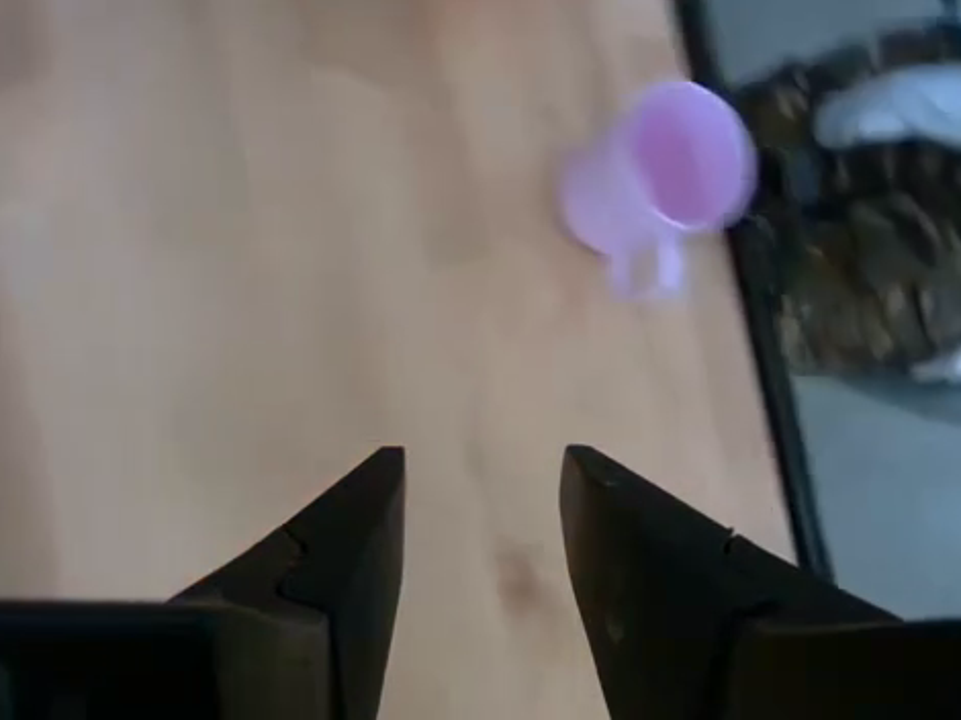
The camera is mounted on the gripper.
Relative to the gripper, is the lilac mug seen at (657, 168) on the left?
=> No.
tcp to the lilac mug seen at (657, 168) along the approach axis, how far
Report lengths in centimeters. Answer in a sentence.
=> The approach-axis offset between the TCP and the lilac mug seen at (657, 168) is 35.6 centimetres.
